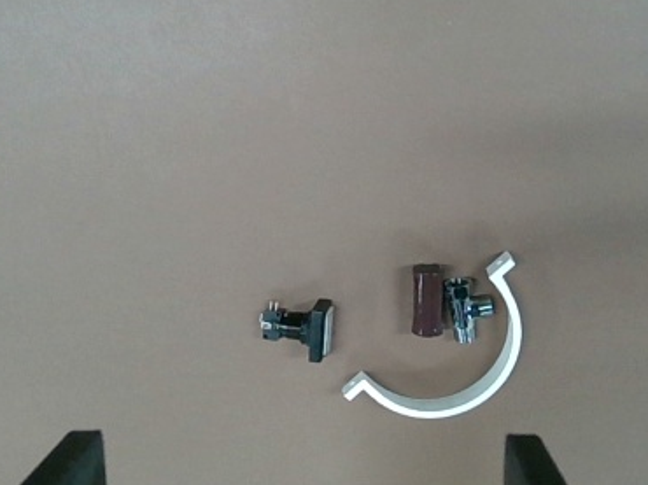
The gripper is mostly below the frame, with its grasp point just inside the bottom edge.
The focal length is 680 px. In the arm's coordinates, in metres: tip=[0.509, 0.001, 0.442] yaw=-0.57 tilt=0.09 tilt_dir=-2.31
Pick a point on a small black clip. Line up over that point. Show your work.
Small black clip: at (300, 324)
Spot straight below the gripper: (343, 195)
Error right in the picture: about -0.040 m
Error up in the picture: about -0.115 m
Picture right, in the arm's axes = (cos(yaw), sin(yaw)) = (cos(-0.57), sin(-0.57)) = (0.842, -0.540)
Picture up, in the arm's axes = (-sin(yaw), cos(yaw)) = (0.540, 0.842)
Move = error right * picture right + error up * picture up = -0.040 * (0.842, -0.540) + (-0.115) * (0.540, 0.842) = (-0.096, -0.075) m
Goal = tip + move = (0.509, 0.001) + (-0.096, -0.075) = (0.413, -0.074) m
Distance to move = sqrt((-0.096)^2 + (-0.075)^2) = 0.122 m
Lined up to begin with (within 0.02 m)? 0.122 >= 0.02, so no
